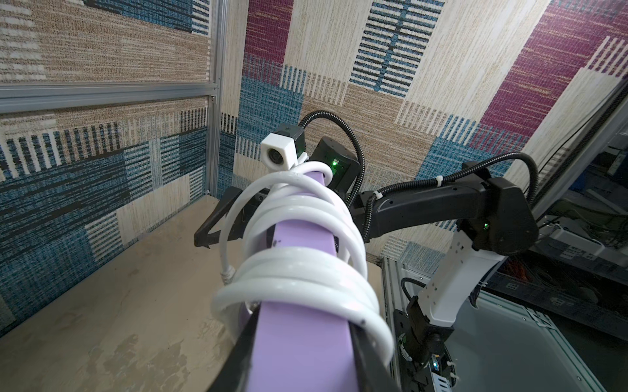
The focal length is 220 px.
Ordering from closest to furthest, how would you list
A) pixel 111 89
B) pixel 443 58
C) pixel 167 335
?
pixel 111 89, pixel 167 335, pixel 443 58

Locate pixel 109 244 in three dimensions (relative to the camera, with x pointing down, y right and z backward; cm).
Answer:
(12.9, -49.1, -55.4)

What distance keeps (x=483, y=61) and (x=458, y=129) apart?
0.518 feet

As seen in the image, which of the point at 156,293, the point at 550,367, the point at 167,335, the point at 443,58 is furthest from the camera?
the point at 550,367

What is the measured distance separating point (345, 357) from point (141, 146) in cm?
67.2

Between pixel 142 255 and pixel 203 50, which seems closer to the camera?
pixel 142 255

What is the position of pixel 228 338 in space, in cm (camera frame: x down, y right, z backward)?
(29.5, -16.0, -46.8)

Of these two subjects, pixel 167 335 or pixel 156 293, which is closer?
pixel 167 335

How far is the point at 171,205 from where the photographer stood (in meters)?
0.738

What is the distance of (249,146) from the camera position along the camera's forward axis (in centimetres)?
78.7

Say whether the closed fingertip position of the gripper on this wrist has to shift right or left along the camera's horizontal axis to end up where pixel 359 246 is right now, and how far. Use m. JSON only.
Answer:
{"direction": "right", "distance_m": 0.031}

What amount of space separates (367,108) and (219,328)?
2.126 ft

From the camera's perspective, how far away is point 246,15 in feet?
2.060

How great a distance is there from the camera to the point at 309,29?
601 mm

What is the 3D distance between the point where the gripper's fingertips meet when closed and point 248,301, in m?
0.026

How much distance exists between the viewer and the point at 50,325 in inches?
16.13

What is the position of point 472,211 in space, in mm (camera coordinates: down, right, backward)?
(32, 274, -355)

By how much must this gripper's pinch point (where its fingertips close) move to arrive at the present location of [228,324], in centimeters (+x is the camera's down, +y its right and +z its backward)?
(0.8, -3.5, -0.6)

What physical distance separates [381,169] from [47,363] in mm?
827

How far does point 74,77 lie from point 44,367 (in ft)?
1.519

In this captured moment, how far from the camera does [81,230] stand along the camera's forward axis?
480 millimetres

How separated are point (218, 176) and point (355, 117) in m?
0.559

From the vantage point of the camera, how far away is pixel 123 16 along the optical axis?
425mm

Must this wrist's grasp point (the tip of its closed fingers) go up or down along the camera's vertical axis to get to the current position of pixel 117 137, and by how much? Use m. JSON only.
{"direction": "up", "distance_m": 0.164}

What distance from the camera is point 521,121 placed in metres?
0.576

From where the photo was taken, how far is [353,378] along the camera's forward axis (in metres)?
0.065

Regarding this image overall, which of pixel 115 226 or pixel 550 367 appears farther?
pixel 550 367
